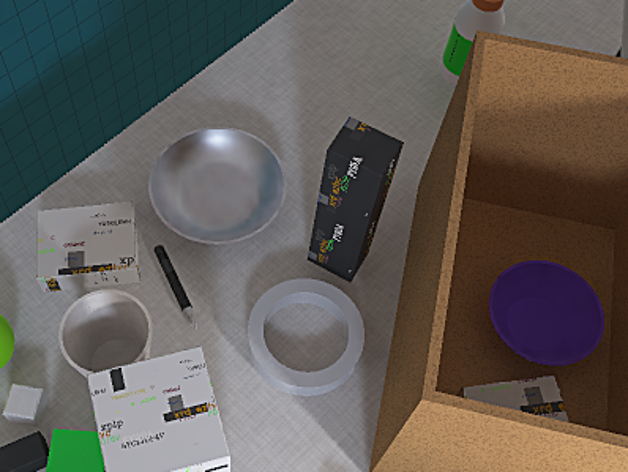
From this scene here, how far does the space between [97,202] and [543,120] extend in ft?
1.374

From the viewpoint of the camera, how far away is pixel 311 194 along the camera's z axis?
81.5 cm

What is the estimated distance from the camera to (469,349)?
747 mm

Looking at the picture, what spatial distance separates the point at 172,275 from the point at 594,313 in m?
0.381

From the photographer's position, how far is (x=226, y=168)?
0.817 metres

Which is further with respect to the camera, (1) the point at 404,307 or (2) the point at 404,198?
(2) the point at 404,198

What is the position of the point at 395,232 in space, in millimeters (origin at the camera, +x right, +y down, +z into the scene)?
(78, -3, 802)

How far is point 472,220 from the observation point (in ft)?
2.668

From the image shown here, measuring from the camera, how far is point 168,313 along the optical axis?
74.0cm

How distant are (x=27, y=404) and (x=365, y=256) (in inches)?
13.13

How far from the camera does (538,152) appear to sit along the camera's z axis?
74.1 centimetres

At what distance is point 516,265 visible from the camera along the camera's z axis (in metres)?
0.756

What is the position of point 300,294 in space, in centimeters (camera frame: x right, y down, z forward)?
(-1.2, 5.3, 74.0)

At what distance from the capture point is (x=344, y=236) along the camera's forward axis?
2.320 ft

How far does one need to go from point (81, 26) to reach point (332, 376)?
603mm

